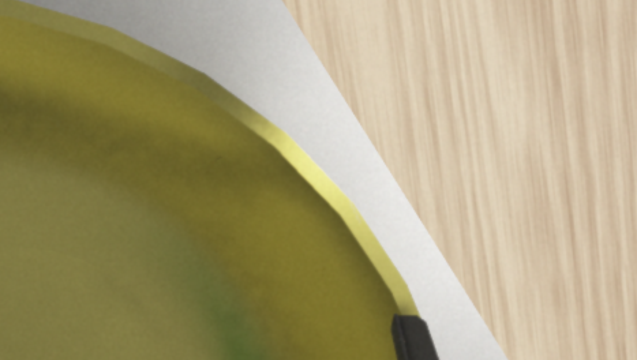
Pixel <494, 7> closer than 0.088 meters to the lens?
no

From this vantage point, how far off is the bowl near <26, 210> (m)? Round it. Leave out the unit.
0.15

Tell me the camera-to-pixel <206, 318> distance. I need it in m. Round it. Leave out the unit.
0.16

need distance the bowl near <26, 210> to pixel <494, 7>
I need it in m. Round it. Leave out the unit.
0.13

